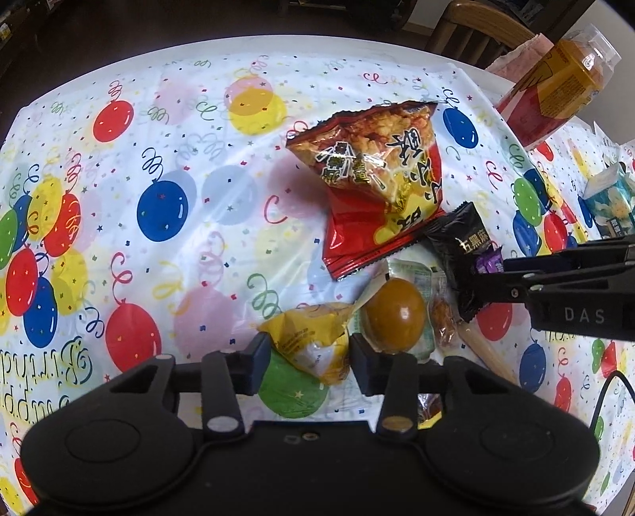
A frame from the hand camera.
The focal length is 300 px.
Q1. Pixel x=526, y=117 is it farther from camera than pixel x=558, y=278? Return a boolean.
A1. True

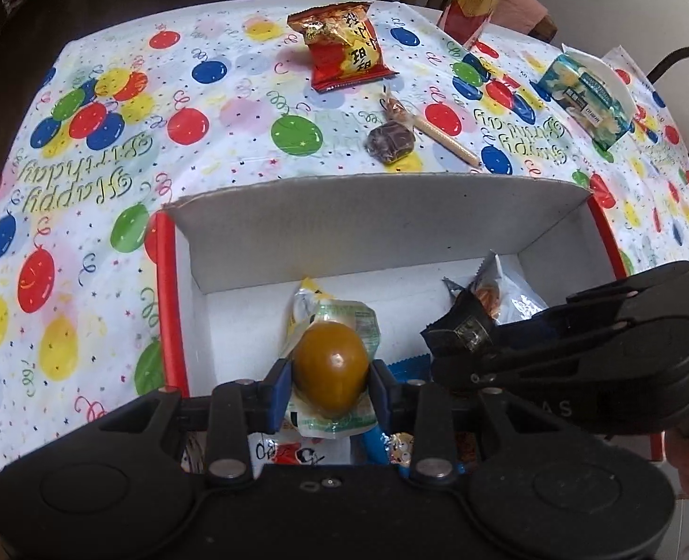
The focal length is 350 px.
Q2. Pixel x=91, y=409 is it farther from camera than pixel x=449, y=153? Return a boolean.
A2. False

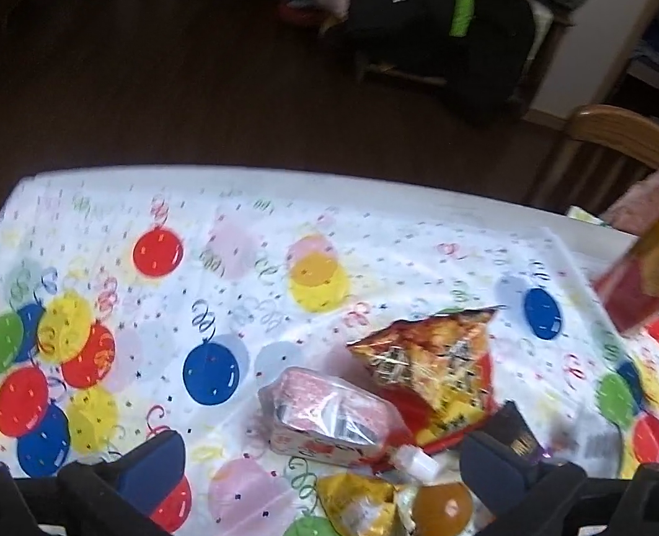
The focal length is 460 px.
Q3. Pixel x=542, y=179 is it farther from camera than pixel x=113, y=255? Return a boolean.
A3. True

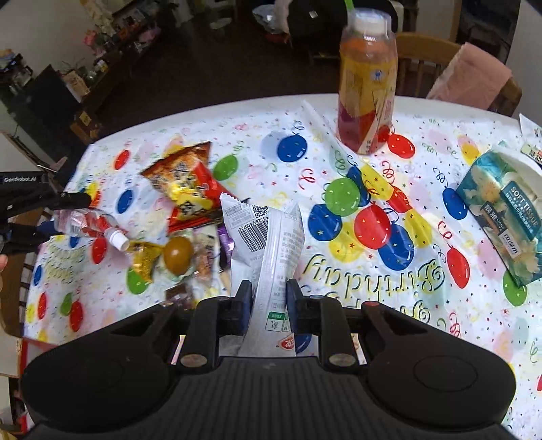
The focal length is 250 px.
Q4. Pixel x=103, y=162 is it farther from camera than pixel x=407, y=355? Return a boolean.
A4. True

